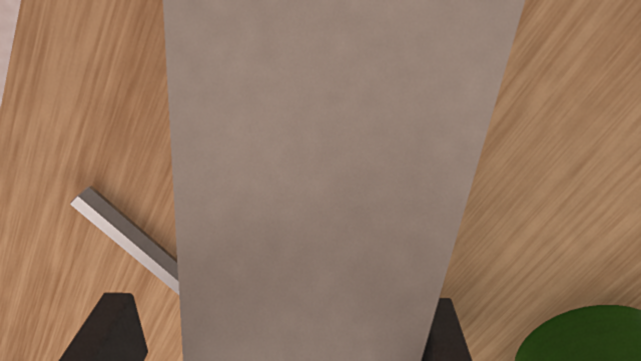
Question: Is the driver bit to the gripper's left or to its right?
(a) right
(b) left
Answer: (b)

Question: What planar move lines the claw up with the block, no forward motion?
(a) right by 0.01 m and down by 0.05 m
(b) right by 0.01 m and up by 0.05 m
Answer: (b)

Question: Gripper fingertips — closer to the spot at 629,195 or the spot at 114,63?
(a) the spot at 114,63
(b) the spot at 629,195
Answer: (a)

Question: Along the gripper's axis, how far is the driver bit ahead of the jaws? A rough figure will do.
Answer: 0.03 m

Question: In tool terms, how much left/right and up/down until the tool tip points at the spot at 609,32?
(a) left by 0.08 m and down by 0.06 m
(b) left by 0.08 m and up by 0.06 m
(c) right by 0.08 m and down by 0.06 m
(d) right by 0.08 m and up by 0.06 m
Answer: (d)

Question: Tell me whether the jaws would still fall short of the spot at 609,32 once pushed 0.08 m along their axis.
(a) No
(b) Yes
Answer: (a)

